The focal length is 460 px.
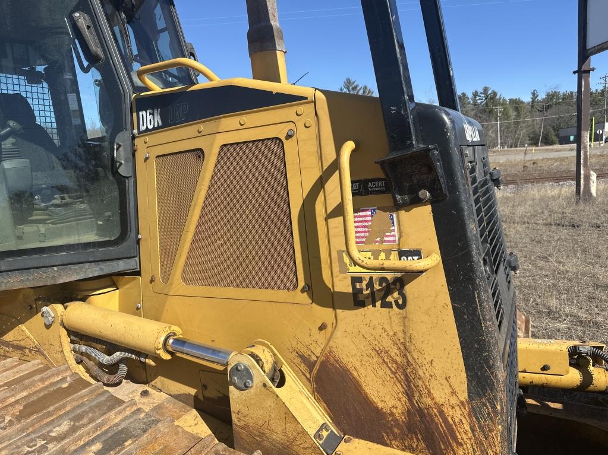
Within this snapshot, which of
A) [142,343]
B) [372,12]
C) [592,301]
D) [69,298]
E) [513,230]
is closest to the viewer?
[372,12]

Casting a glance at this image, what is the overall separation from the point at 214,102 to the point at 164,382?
1392mm

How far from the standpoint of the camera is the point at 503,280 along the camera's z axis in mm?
2142

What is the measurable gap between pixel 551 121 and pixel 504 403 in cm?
6456

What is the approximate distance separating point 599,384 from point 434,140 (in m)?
1.94

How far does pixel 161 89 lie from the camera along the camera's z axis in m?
2.25

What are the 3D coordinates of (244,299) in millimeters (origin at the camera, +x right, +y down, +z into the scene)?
(-263, 320, 2016)

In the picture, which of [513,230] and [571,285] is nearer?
[571,285]

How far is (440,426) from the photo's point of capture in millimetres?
1685

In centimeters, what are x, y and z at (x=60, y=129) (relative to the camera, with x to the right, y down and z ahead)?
(-118, -48, 222)

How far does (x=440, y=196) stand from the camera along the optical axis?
1.57 metres

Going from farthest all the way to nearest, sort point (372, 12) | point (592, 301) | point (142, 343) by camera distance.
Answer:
1. point (592, 301)
2. point (142, 343)
3. point (372, 12)

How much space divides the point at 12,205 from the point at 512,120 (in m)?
60.5

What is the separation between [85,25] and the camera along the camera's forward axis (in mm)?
2220

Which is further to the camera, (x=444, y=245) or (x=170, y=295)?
(x=170, y=295)

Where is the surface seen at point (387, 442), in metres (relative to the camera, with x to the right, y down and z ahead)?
(0.33, 0.84, 1.78)

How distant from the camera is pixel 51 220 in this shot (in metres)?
2.20

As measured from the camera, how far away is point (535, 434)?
2.67m

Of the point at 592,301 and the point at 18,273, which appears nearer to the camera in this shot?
the point at 18,273

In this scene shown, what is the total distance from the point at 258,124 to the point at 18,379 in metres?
1.67

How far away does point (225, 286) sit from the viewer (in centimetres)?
207

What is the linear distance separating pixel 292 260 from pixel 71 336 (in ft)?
4.37

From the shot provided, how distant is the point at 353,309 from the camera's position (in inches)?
68.6
